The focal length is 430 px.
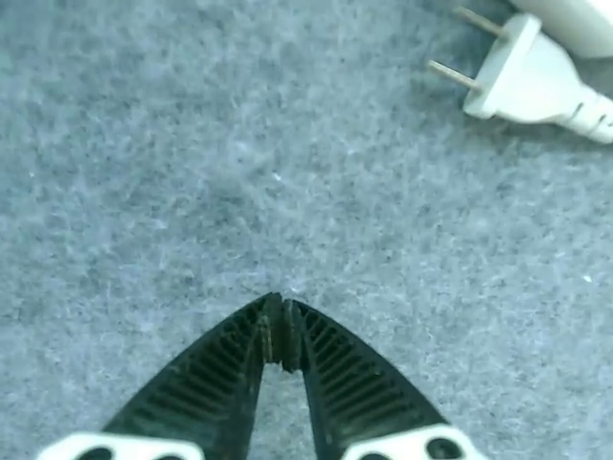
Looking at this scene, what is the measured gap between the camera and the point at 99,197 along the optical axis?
0.120 meters

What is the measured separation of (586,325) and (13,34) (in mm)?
177

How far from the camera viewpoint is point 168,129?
4.52 inches

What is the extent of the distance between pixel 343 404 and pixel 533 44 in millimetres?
89

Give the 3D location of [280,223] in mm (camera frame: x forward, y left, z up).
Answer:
(121, 11, 2)

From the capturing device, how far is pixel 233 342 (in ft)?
0.336

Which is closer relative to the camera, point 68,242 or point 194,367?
point 194,367

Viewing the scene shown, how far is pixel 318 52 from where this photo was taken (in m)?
0.110

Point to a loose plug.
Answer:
(526, 79)

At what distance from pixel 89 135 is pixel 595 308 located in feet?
0.496

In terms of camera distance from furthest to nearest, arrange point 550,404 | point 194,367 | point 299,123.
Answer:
1. point 550,404
2. point 299,123
3. point 194,367

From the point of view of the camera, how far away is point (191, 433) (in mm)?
77

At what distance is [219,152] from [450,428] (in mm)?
85

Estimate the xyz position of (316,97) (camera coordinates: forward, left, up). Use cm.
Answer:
(11.3, 0.0, 3.5)

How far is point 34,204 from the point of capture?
120mm

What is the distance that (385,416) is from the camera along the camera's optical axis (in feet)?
0.274

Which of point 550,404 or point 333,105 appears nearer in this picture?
point 333,105

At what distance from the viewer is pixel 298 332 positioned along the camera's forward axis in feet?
0.360
